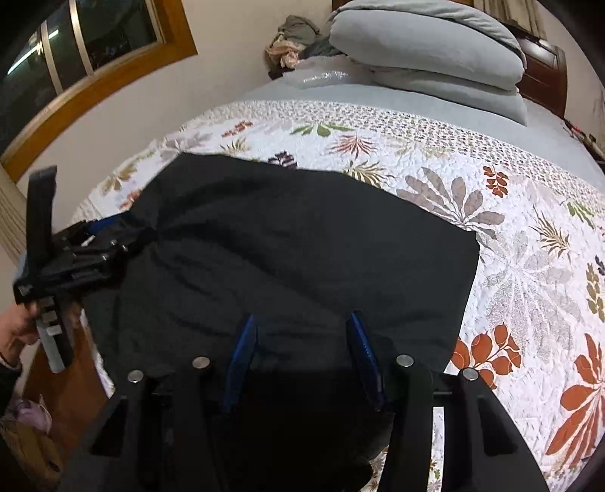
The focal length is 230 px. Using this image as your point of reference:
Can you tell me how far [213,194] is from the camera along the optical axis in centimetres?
17.4

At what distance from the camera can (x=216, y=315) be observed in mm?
137

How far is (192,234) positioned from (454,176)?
1.238 feet

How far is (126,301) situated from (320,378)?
0.537ft

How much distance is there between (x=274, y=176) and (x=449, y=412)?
17.4cm

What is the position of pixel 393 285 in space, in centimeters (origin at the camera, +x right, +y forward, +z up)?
(5.5, 13.3, -1.7)

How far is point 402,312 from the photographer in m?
0.125

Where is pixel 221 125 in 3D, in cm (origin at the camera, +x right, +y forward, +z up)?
(-23.2, 55.6, 37.7)

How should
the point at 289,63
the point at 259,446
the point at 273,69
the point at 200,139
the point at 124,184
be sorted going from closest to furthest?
the point at 259,446 → the point at 124,184 → the point at 200,139 → the point at 289,63 → the point at 273,69

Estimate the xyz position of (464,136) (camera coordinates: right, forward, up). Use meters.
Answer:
(0.379, 0.386, 0.284)

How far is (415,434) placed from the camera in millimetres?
41

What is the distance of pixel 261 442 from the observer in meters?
0.089

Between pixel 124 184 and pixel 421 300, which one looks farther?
pixel 124 184

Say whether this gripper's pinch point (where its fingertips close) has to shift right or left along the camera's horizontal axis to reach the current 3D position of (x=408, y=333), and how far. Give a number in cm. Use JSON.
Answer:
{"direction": "right", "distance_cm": 6.1}

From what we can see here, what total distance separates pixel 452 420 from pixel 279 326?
0.101 metres

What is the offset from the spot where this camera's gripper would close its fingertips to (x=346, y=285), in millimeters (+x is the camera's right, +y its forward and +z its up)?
(25, 5, 20)

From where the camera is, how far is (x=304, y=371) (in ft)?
0.364

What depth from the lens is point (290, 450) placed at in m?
0.087

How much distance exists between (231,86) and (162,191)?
1592 mm

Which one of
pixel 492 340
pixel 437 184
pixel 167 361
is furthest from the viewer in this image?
pixel 437 184

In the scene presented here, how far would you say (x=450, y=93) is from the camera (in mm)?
507

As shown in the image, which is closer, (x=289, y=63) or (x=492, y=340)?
(x=492, y=340)

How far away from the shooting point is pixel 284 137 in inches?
17.17

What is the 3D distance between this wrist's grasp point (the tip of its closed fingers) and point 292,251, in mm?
44

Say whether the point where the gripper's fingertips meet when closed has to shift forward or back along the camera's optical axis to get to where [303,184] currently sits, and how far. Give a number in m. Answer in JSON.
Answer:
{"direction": "forward", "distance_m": 0.028}

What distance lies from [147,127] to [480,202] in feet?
4.750

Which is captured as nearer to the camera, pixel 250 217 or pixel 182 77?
pixel 250 217
